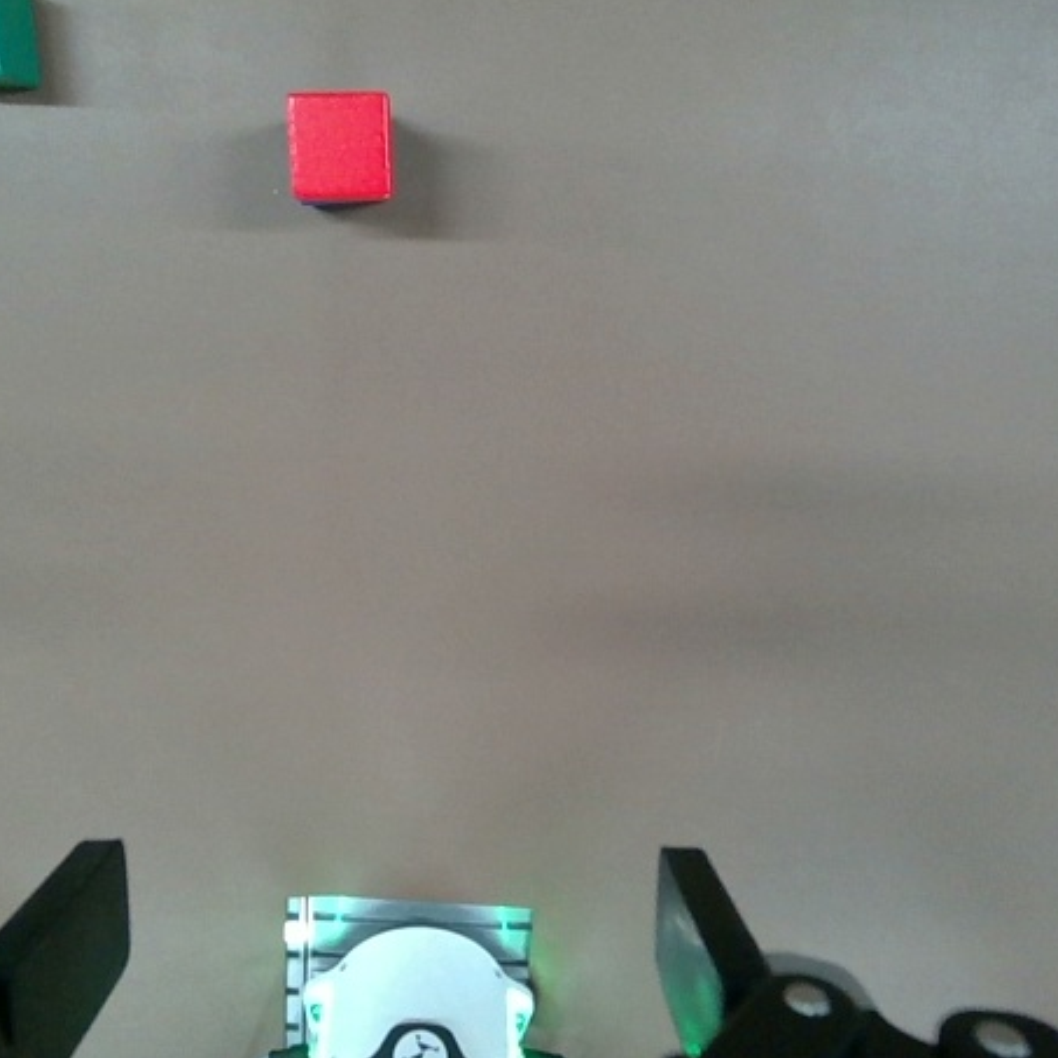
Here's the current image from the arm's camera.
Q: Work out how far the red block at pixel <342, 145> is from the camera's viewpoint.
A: Approx. 18.1 inches
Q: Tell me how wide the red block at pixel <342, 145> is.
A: Approx. 2.1 inches
